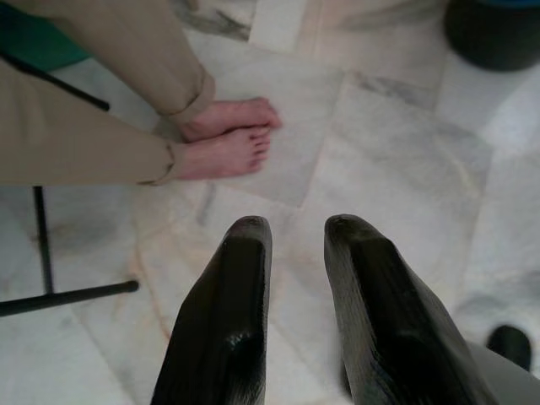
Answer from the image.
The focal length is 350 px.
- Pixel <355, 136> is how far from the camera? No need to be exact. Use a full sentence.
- The camera depth at pixel <355, 136> is 711 mm.
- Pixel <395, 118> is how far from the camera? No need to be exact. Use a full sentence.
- The camera depth at pixel <395, 118> is 715 mm.
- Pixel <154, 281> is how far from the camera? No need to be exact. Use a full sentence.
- The camera depth at pixel <154, 281> is 699 mm.
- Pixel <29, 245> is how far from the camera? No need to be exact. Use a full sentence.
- The camera depth at pixel <29, 245> is 817 mm.
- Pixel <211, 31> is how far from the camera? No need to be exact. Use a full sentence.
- The camera depth at pixel <211, 31> is 801 mm.
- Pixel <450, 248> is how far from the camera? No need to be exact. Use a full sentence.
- The camera depth at pixel <450, 248> is 652 mm.
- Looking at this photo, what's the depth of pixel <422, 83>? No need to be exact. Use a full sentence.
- The picture puts pixel <422, 83> at a depth of 736 mm.
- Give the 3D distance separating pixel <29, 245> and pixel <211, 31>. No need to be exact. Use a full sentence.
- Taking depth into account, pixel <29, 245> and pixel <211, 31> are 666 mm apart.
